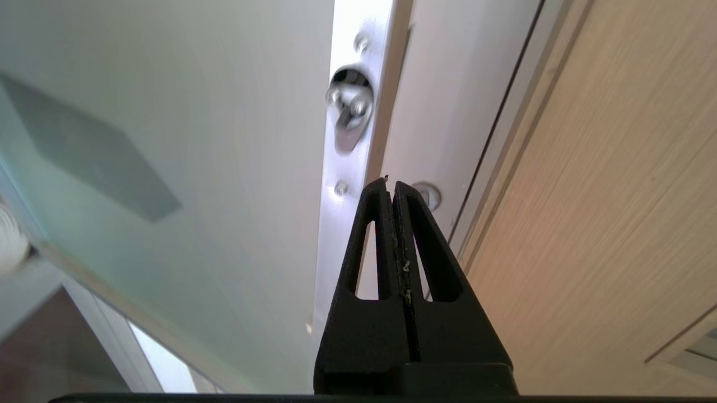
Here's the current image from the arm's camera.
What depth does the camera see pixel (568, 114) at? Tell me briefly. Answer: Around 26.9 centimetres.
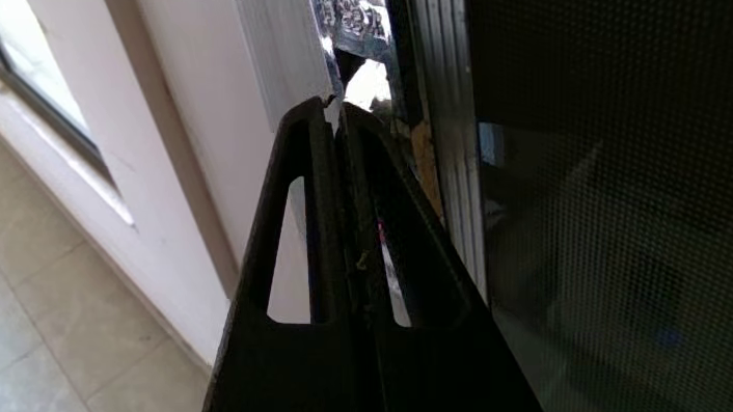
What depth does the camera see pixel (81, 293) at? Tell me briefly. Answer: Around 201.6 centimetres.
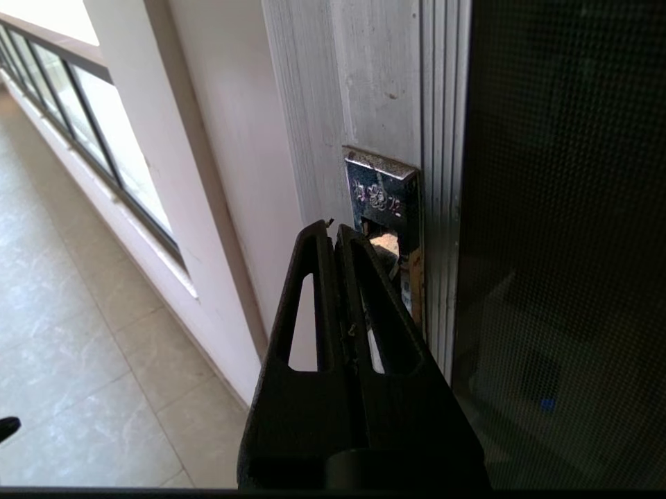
What depth does the camera see the floor at (57, 407) at? Tell me briefly. Answer: Around 183.0 centimetres.
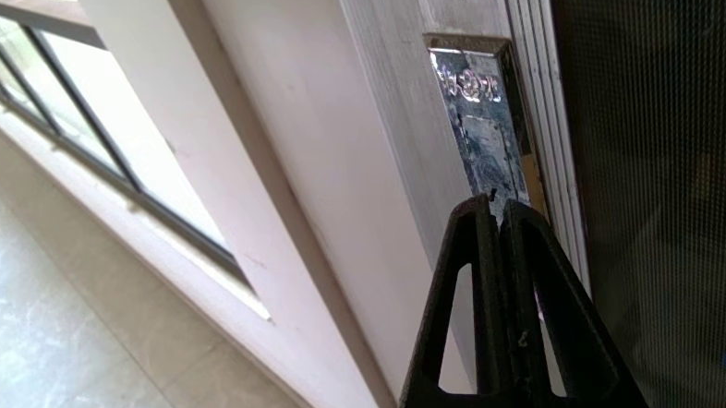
What depth does the camera see pixel (27, 346) at? Tell me briefly. Answer: Around 267.0 centimetres.
